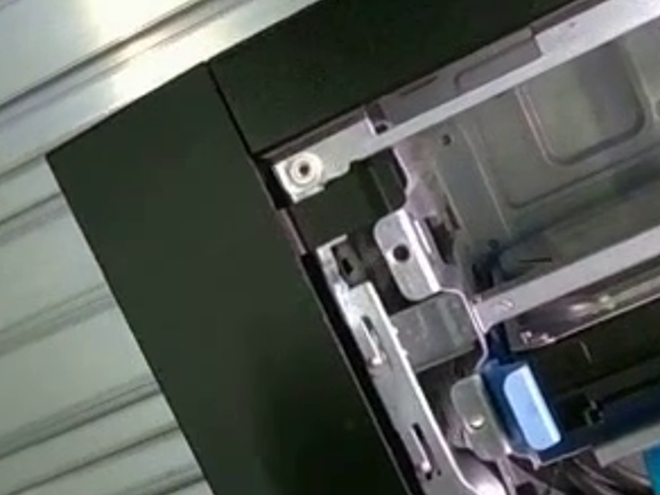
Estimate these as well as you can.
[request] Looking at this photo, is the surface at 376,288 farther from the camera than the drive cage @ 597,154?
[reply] Nope.
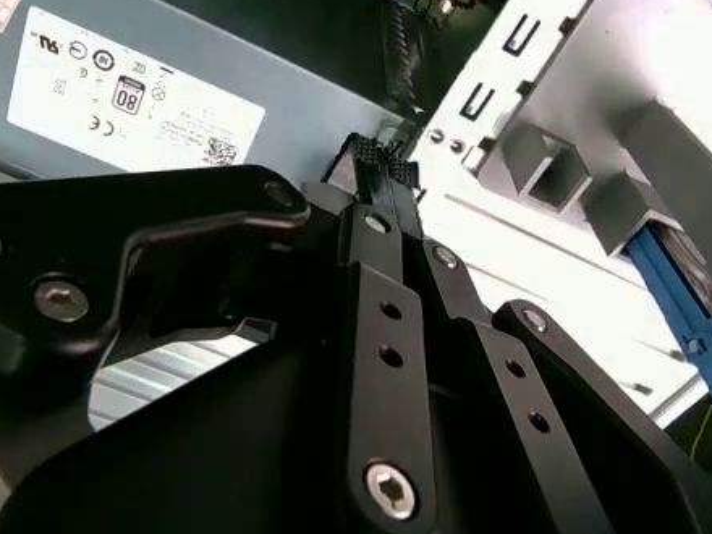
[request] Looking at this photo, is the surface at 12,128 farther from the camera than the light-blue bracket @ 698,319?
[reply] Nope.
